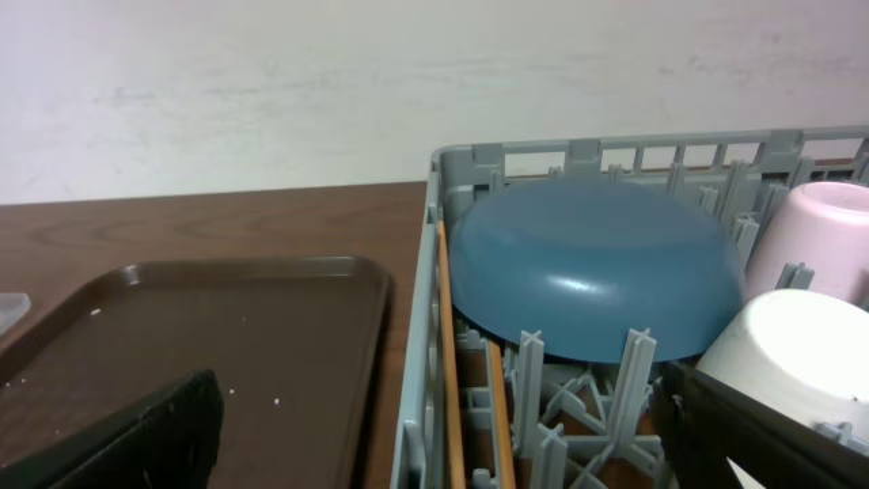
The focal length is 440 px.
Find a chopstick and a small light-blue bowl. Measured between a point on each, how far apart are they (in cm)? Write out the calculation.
Chopstick: pixel (448, 332), depth ~ 26.2 cm
Small light-blue bowl: pixel (589, 260), depth ~ 24.2 cm
Difference across the image ~ 8.8 cm
Depth difference = 26.2 - 24.2 = 2.0 cm
Total distance = sqrt(difference across the image**2 + depth difference**2) = sqrt(8.8**2 + 2.0**2) = 9.0 cm
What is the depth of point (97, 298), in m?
0.419
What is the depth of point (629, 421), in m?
0.237
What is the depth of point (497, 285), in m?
0.257
